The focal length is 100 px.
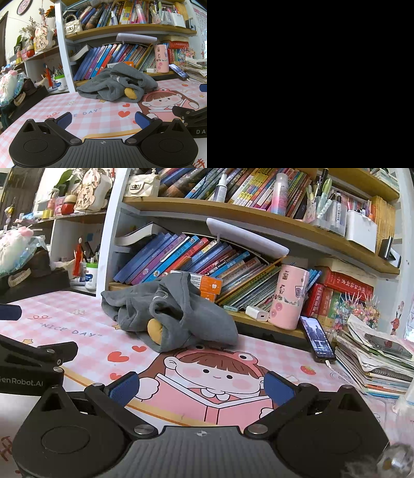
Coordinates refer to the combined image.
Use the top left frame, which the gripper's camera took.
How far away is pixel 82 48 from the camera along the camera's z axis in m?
0.499

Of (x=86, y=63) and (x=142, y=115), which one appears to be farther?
(x=86, y=63)

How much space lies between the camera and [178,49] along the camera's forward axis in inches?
19.41

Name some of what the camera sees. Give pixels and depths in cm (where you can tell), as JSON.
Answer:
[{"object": "crumpled grey garment", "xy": [116, 85], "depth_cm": 32.5}, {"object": "pink checked desk mat", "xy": [80, 110], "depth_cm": 32.5}, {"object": "bookshelf", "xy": [116, 62]}]

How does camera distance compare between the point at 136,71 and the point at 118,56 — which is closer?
the point at 136,71

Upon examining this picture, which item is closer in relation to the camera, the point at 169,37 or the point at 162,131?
the point at 162,131

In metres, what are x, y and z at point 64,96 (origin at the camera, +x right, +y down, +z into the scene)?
(-0.211, 0.040, 0.489)

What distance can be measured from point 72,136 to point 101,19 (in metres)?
0.620

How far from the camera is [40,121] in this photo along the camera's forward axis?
0.901ft

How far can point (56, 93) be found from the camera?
2.038 feet

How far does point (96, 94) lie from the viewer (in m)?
0.400

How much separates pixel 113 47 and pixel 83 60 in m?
0.197

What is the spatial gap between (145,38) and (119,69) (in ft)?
0.762

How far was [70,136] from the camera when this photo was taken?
2.51 inches

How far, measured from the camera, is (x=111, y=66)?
19.88 inches

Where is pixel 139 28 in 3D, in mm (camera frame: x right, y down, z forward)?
(208, -356, 462)

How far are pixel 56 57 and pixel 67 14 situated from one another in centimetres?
44.9

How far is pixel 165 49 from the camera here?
16.71 inches
